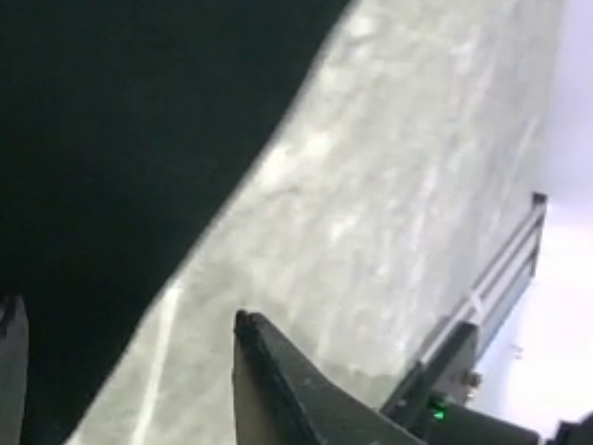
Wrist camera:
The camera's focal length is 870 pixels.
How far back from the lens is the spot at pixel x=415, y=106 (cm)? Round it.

39 cm, roughly.

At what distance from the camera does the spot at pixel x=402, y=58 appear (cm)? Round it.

I'd say 36 cm.

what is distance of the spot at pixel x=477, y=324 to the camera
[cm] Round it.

About 61 cm from the camera.

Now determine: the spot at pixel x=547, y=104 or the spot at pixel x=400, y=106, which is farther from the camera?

The spot at pixel x=547, y=104 lies farther out.

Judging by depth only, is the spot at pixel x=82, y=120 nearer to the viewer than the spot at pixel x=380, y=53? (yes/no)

Yes.

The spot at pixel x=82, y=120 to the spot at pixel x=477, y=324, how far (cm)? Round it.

About 47 cm.

